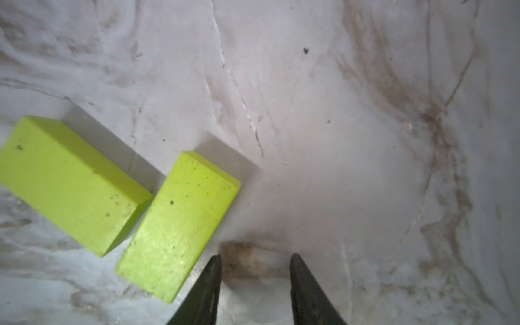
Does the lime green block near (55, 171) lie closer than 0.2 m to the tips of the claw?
yes
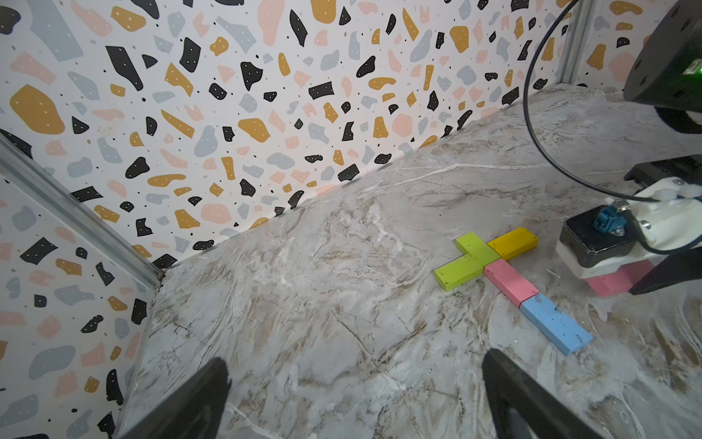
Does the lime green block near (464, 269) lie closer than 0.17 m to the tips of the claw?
no
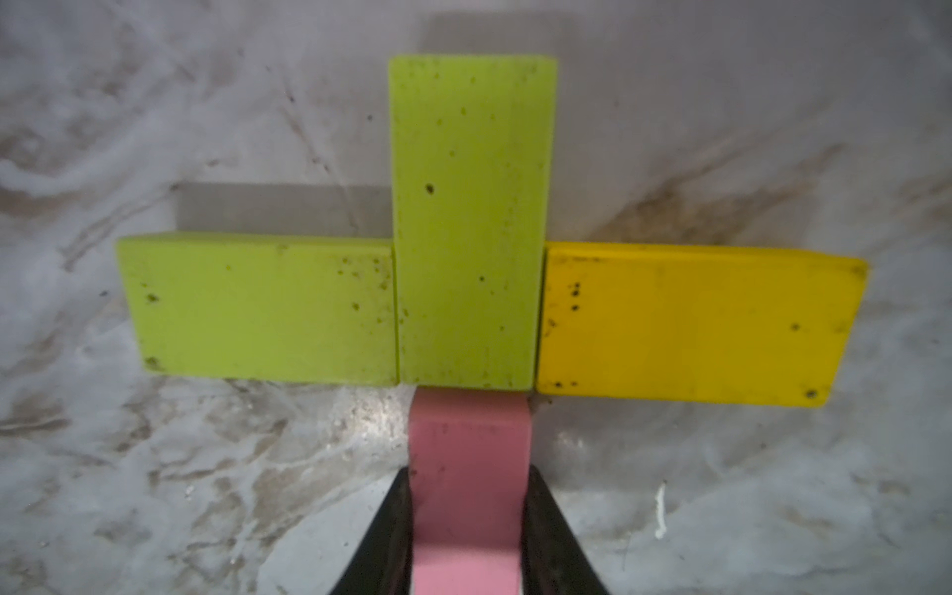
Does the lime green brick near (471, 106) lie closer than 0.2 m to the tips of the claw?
yes
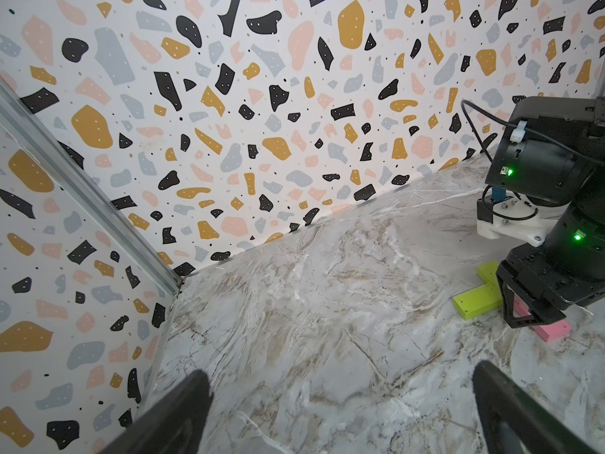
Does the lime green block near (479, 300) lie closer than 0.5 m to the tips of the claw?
yes
